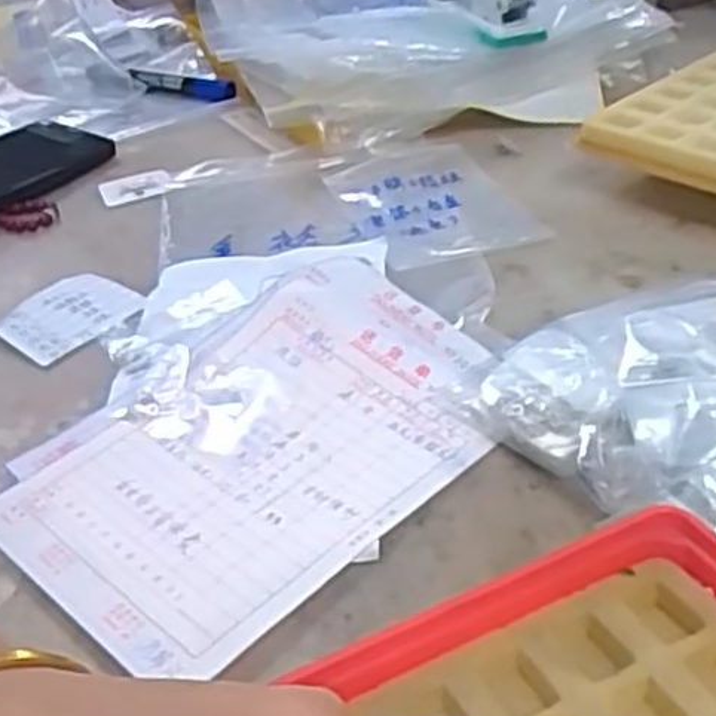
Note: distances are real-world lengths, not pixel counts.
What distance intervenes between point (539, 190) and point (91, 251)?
0.860 feet

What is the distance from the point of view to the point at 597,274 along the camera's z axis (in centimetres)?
48.6

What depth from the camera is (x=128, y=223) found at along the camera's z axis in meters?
0.57

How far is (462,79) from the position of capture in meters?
0.60

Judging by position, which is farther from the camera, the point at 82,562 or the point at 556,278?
the point at 556,278

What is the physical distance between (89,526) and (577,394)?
0.19 metres

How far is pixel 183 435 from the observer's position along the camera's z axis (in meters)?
0.40

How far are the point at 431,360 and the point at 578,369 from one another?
0.223ft

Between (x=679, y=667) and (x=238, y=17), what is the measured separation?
1.755 ft

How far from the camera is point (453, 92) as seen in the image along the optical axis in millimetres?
603

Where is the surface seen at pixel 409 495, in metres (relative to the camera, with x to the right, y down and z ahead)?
(0.019, 0.051, 0.363)

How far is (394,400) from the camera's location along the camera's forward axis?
408mm

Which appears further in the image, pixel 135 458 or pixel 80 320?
pixel 80 320

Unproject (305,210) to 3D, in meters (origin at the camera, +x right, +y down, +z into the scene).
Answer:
(-0.031, -0.087, 0.564)

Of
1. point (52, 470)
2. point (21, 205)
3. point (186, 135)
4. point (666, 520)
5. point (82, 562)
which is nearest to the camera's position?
point (666, 520)

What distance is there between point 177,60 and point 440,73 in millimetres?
276

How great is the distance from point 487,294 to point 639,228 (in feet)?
0.34

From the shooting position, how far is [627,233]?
50.7cm

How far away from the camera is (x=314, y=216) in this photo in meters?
0.56

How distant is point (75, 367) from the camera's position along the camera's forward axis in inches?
17.77

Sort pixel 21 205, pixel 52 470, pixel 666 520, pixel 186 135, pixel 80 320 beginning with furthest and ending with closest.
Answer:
pixel 186 135, pixel 21 205, pixel 80 320, pixel 52 470, pixel 666 520

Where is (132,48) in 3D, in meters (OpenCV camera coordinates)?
(-0.195, -0.269, 0.818)

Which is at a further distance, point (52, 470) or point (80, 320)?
point (80, 320)
